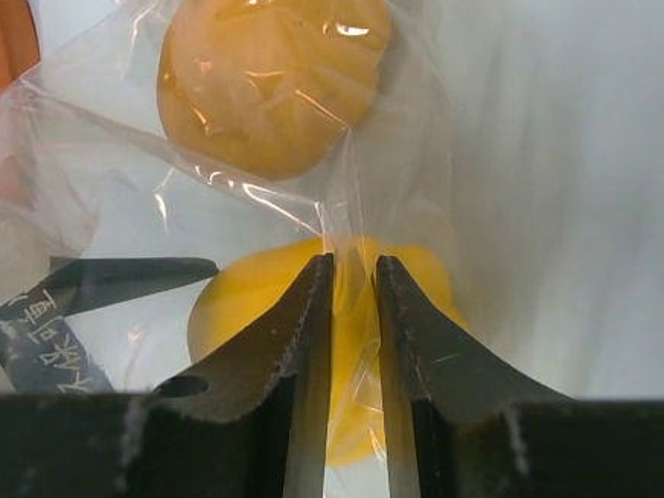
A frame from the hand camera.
Estimate the true distance between the spot at pixel (x=218, y=47) and the bumpy orange toy food at (x=271, y=57). Use cm. Round it. Answer in JSON. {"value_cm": 2}
How far do you reckon the spot at pixel (x=506, y=151) is from the spot at pixel (x=638, y=84), in cm? Round it. Answer in JSON. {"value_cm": 5}
Depth of the spot at pixel (x=635, y=99) from the viewer, in cm? Round it. Answer in JSON. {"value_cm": 17}
From this vantage point, how far off is the spot at pixel (x=66, y=9), in cm? Round it. Answer in JSON. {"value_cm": 45}
Distance between the spot at pixel (x=635, y=99) and the spot at pixel (x=178, y=87) please
Use cm. Round it. Answer in JSON. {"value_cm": 14}
